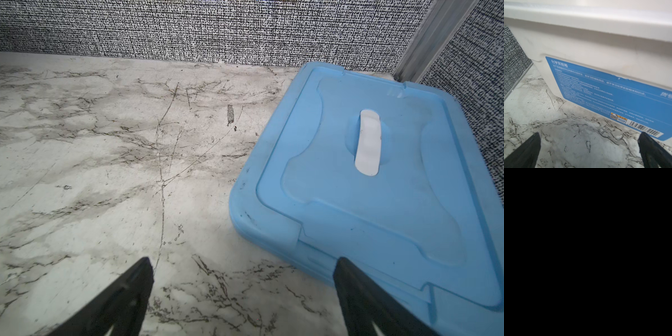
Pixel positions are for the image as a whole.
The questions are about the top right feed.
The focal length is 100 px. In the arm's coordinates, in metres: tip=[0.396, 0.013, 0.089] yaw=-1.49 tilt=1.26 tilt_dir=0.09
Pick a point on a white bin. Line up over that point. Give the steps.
White bin: at (595, 51)
Where the gripper would land: (590, 158)
Error right in the image ≈ 0.011 m
Error up in the image ≈ 0.057 m
Image right, in the arm's axes = (cos(yaw), sin(yaw)) = (cos(-1.49), sin(-1.49)) = (0.081, -0.997)
Image up, in the arm's axes = (-sin(yaw), cos(yaw)) = (0.997, 0.081)
Move = error right × image right + error up × image up = 0.011 × (0.081, -0.997) + 0.057 × (0.997, 0.081) = (0.058, -0.006) m
Goal = tip + move = (0.396, 0.013) + (0.058, -0.006) = (0.454, 0.007) m
Distance to move = √(0.058² + (-0.006)²) = 0.058 m
Lined up before moving (within 0.02 m)? 0.058 ≥ 0.02, so no
